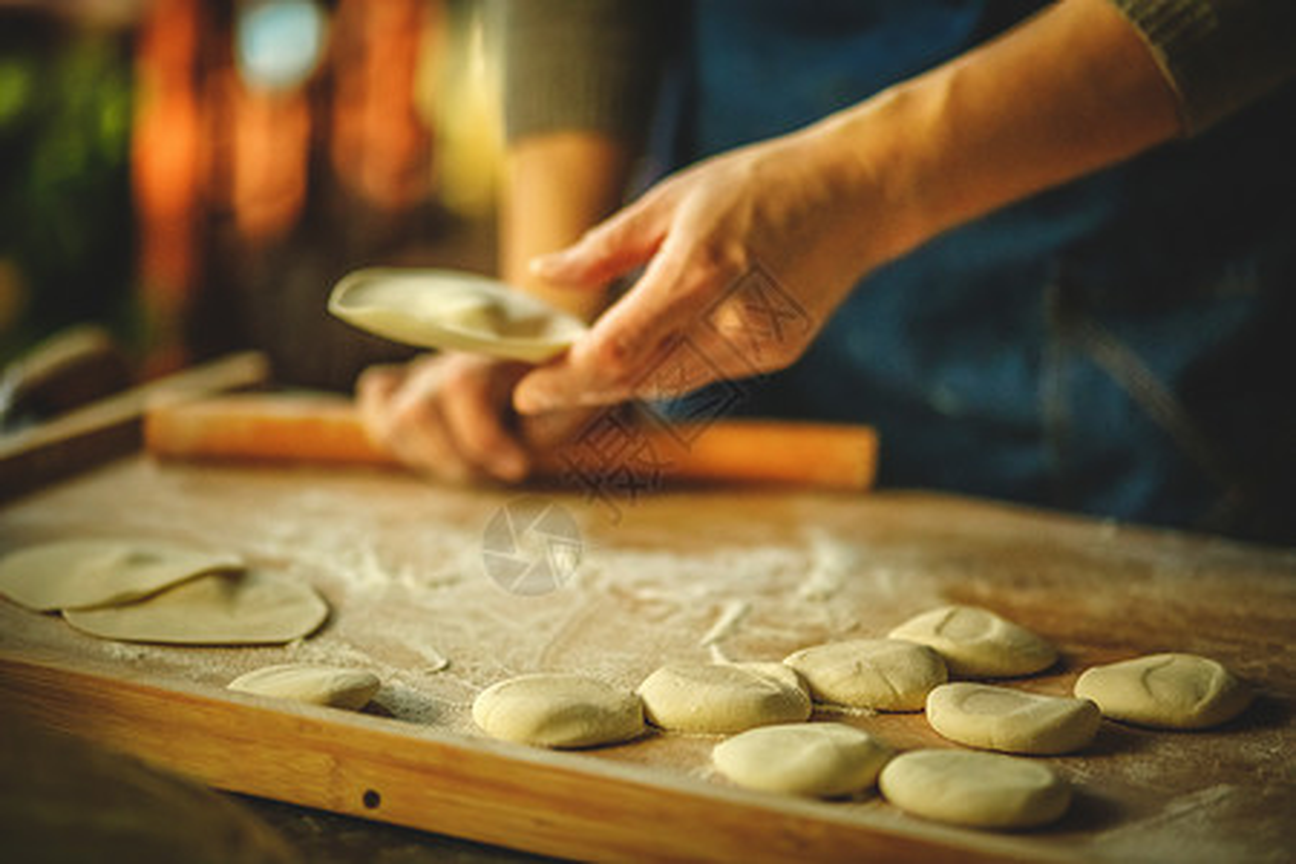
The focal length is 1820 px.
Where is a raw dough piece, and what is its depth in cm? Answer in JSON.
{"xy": [211, 612], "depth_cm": 70.8}
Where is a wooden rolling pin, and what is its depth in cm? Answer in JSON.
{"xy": [571, 459], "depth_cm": 93.0}
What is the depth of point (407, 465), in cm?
94.1
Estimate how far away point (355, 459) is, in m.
0.955
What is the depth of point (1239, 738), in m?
0.625
